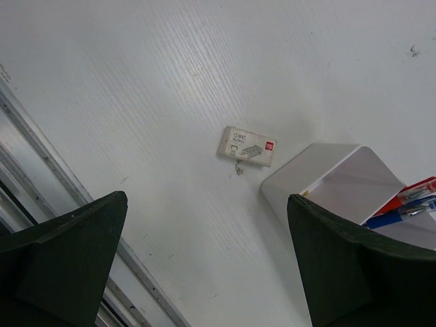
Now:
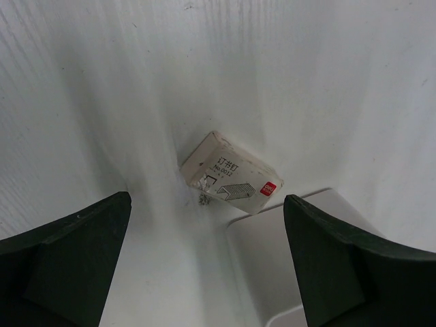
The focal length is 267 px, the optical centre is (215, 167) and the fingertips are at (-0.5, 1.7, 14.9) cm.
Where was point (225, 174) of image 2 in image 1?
[241, 142]
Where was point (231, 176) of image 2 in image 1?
[244, 142]
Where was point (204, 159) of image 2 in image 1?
[226, 137]
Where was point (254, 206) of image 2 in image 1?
[267, 159]
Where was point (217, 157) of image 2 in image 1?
[232, 133]
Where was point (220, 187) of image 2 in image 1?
[241, 150]
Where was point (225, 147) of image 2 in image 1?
[234, 127]
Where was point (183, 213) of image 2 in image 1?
[230, 183]
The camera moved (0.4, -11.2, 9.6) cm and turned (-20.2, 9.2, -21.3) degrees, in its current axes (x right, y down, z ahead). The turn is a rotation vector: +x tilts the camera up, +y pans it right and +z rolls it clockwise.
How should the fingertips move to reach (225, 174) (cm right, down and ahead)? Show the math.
In image 1: (241, 142)
Lens distortion: small
Corrected for the turn = (241, 142) rotated by (20.2, -9.2, 21.3) degrees = (226, 46)
Shift in y = 46 - 174 = -128 px
Pixels from centre = 46 - 167 = -121 px
Depth = (focal length · move down - pixels from centre · move ahead) / shift = (267 · (-11.2) - (-121) · 9.6) / (-128) = (-2990.4 - (-1161.6)) / (-128) = -1828.8 / (-128) = 14.3 cm
Right of the camera = (x - centre x) · depth / focal length = (225 - 215) · 14.3 / 267 = 0.5 cm
Down from the camera = (y - centre y) · depth / focal length = (174 - 167) · 14.3 / 267 = 0.4 cm
Offset = (right, down, depth) - fingertips = (0.5, 0.4, 14.3) - (-0.5, 1.7, 14.9) = (1.0, -1.3, -0.6) cm
Between the fingers? maybe
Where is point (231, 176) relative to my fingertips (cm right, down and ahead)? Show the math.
In image 1: (244, 142)
Lens distortion: small
Corrected for the turn = (244, 142) rotated by (20.2, -9.2, 21.3) degrees = (229, 48)
Shift in y = 48 - 176 = -128 px
Pixels from centre = 48 - 167 = -119 px
Depth = (focal length · move down - pixels from centre · move ahead) / shift = (267 · (-11.2) - (-119) · 9.6) / (-128) = (-2990.4 - (-1142.4)) / (-128) = -1848 / (-128) = 14.4 cm
Right of the camera = (x - centre x) · depth / focal length = (231 - 215) · 14.4 / 267 = 0.9 cm
Down from the camera = (y - centre y) · depth / focal length = (176 - 167) · 14.4 / 267 = 0.5 cm
Offset = (right, down, depth) - fingertips = (0.9, 0.5, 14.4) - (-0.5, 1.7, 14.9) = (1.4, -1.2, -0.5) cm
Between the fingers? maybe
